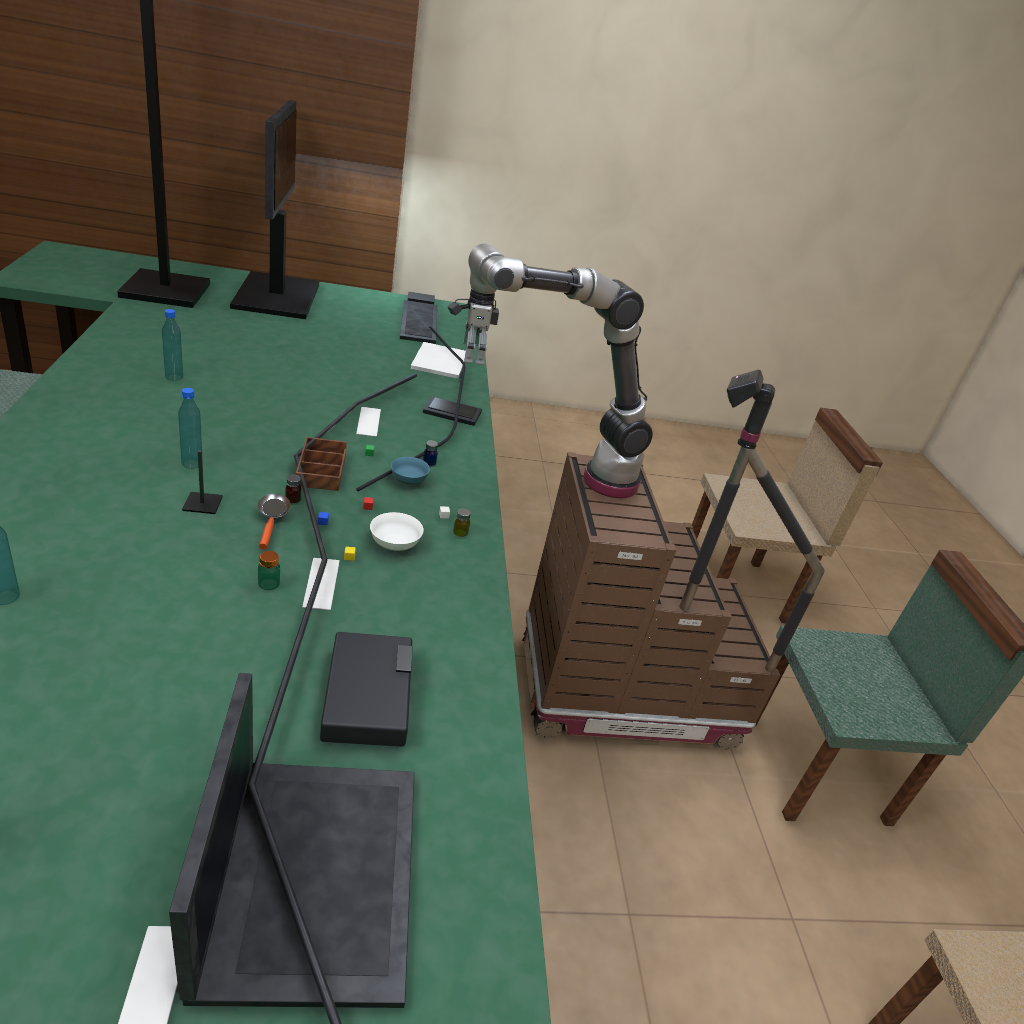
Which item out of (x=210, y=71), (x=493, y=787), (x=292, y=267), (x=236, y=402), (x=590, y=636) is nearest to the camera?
(x=493, y=787)

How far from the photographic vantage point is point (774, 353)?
4.792 metres

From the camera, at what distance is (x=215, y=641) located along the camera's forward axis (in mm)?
1834

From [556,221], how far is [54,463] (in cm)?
289.6

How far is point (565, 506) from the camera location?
8.501 feet

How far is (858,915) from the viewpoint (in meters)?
2.377

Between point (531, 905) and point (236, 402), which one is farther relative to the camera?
point (236, 402)

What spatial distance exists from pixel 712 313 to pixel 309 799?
3871mm

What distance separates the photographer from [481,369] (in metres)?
3.347

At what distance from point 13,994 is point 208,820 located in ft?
1.299

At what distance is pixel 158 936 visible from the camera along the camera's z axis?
128.5cm

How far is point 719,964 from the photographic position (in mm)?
2178

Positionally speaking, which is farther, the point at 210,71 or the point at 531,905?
the point at 210,71

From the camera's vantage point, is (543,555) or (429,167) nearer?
(543,555)

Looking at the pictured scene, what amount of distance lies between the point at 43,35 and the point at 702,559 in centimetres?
342.0

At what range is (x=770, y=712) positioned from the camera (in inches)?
118.92

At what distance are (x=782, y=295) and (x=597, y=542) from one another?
3015mm

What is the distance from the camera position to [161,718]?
1.635 m

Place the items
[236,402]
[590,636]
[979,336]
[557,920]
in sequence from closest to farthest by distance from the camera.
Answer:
[557,920] < [590,636] < [236,402] < [979,336]

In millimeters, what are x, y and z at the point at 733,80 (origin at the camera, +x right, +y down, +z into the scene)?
(1102, -2147, 3928)

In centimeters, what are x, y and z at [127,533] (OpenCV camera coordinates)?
(-101.7, 5.7, 208.9)

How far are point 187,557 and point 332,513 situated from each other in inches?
16.94

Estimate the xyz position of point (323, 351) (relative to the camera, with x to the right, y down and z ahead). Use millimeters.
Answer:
(-768, -654, 3217)
